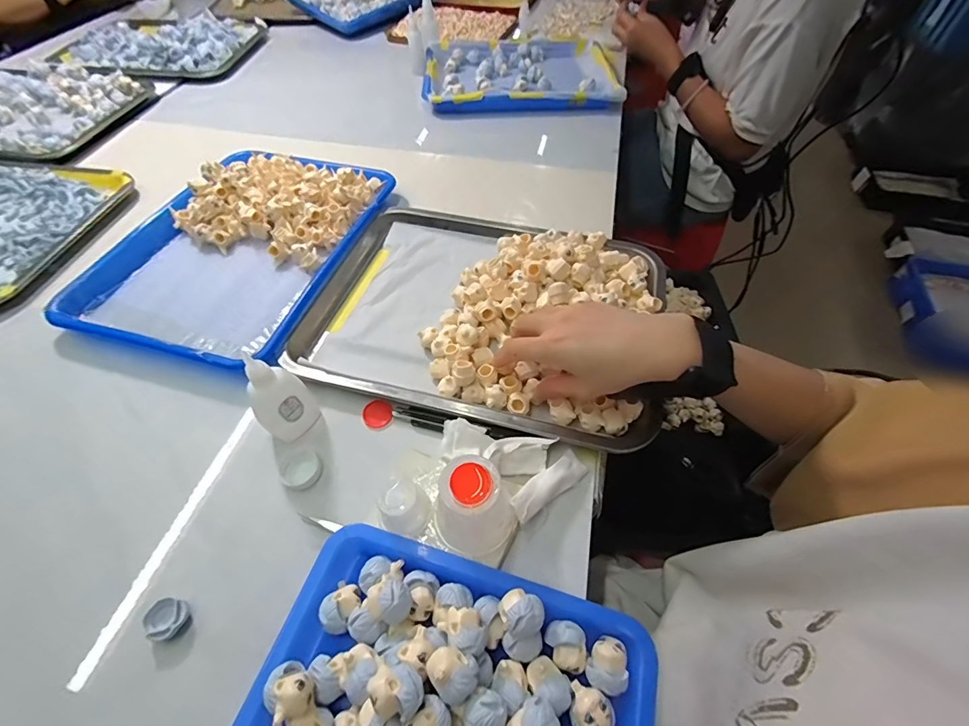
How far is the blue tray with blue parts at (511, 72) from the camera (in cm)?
75.1
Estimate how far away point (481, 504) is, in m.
0.26
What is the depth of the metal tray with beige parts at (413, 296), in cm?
41.9
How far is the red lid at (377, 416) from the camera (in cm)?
36.4
